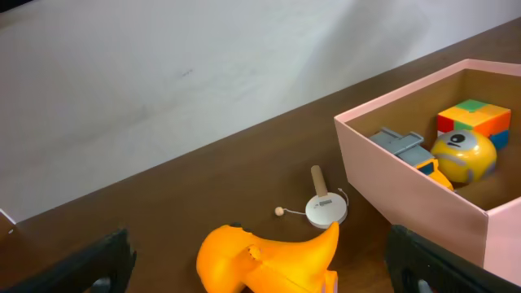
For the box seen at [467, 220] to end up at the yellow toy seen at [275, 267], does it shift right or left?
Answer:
Left.
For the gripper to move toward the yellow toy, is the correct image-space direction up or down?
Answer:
Down.
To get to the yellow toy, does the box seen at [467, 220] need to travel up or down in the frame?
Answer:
Down.
